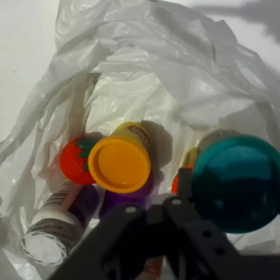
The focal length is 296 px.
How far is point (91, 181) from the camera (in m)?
0.28
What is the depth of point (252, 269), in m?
0.08
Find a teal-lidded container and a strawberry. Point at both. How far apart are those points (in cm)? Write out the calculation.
Teal-lidded container: at (240, 176), depth ≈ 15.0 cm
Strawberry: at (75, 163), depth ≈ 26.4 cm
Offset across the image ≈ 12.4 cm
Depth offset = 26.4 − 15.0 = 11.4 cm
Distance = √(offset across the image² + depth offset²) = √(12.4² + 11.4²) = 16.8 cm
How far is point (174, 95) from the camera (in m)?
0.25
